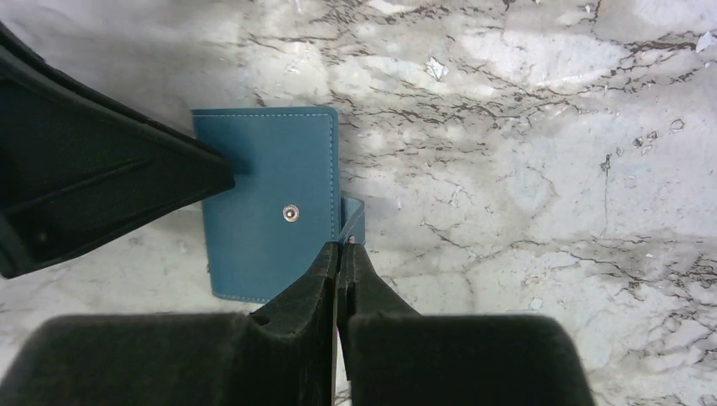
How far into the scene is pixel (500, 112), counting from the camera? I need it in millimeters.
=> approximately 182 mm
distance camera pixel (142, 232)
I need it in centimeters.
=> approximately 21.6 cm
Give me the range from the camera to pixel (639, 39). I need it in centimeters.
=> approximately 16.9 cm
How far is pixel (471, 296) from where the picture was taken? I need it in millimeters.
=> approximately 210 mm
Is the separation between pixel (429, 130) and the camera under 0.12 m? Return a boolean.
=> false
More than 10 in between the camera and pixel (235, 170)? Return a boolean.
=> false
